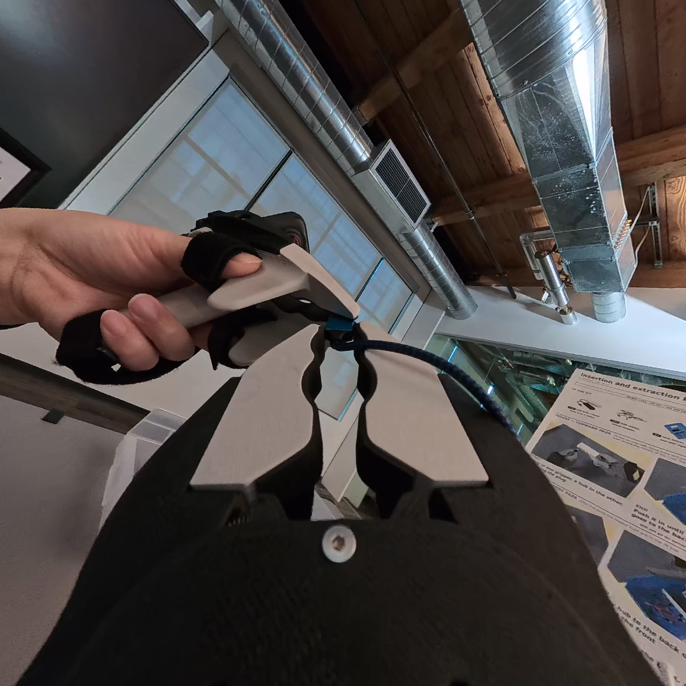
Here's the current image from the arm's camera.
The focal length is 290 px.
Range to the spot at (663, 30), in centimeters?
150.2 cm
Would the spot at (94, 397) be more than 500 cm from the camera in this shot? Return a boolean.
false
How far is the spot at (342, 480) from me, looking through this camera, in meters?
3.418 m
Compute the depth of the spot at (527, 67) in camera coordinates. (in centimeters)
133.7 cm
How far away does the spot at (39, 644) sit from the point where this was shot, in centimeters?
21.3 cm
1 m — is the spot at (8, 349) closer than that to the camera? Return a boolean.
false
